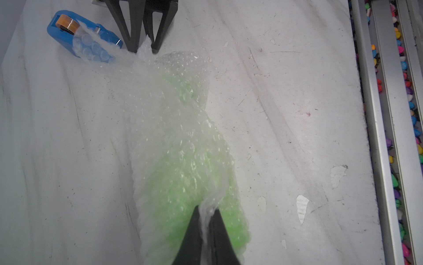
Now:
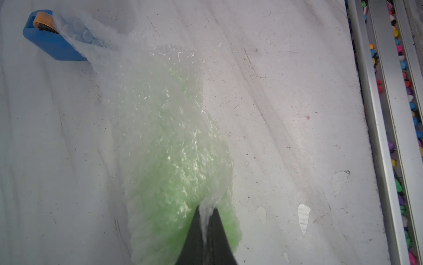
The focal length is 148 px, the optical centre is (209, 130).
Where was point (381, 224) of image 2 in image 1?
[376, 216]
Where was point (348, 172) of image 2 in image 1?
[346, 167]
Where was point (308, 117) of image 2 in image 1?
[309, 114]
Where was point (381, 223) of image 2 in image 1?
[376, 215]
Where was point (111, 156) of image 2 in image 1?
[123, 146]
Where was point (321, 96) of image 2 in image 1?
[323, 94]
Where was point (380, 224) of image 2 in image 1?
[375, 216]
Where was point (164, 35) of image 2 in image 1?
[174, 35]
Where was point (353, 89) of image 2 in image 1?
[353, 88]
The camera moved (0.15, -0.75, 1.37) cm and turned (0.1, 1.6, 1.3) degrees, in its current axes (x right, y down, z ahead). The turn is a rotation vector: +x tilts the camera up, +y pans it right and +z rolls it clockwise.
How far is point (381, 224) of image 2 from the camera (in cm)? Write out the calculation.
In image 1: (376, 216)
Lens distortion: small, but non-square pixels can throw off triangulation
Depth ≈ 15.9 cm
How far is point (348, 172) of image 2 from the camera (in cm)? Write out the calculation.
In image 1: (346, 167)
Lens distortion: small
With the camera's turn undone = (346, 167) rotated by (-0.1, -1.6, -1.3) degrees = (339, 163)
Shift in x = 339 - 348 = -9 px, too small to triangulate
Depth ≈ 17.4 cm
